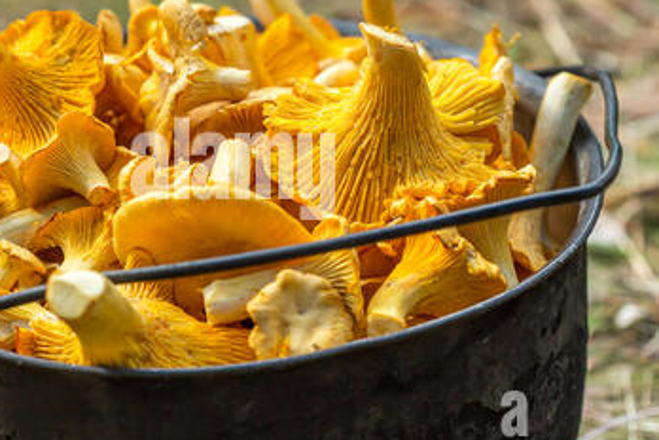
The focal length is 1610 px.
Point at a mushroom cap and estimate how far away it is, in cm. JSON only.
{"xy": [372, 135], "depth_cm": 52.0}
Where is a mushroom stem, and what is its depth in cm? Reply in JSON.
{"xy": [548, 162], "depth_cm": 57.3}
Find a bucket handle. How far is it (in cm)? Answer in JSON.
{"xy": [317, 247], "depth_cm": 46.6}
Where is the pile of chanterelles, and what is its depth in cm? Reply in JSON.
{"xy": [211, 181], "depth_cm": 49.5}
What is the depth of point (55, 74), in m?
0.56
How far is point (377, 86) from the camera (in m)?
0.51
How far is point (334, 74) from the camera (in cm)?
57.8
